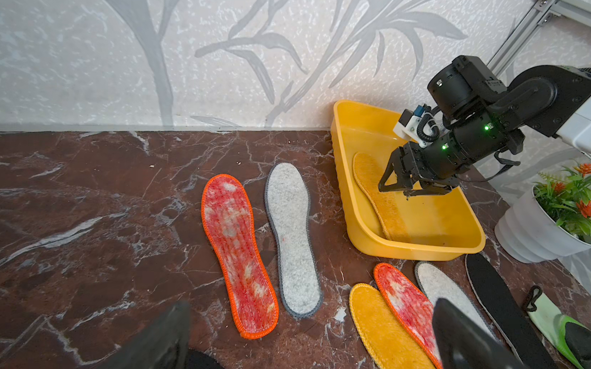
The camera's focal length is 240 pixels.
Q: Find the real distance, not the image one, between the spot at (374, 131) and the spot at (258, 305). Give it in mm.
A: They're about 473 mm apart.
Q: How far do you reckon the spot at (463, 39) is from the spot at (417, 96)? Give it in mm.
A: Somewhere around 158 mm.
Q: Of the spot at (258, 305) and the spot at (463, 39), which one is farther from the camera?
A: That's the spot at (463, 39).
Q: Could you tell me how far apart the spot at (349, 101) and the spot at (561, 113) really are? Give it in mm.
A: Looks like 374 mm.
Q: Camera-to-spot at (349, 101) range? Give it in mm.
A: Around 552 mm.
